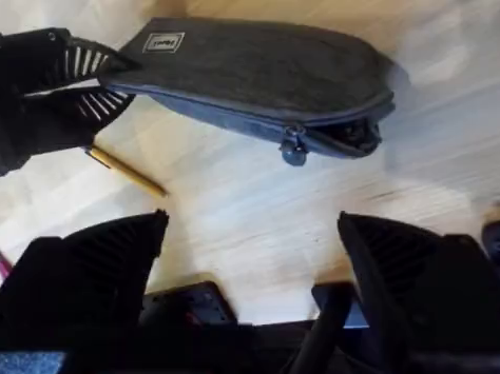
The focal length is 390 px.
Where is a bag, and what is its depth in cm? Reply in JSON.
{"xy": [280, 82], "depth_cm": 25.6}
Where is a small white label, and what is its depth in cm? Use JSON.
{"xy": [162, 42], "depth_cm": 31.2}
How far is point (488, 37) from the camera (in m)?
0.250
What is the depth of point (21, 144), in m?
0.284
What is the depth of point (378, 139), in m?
0.276
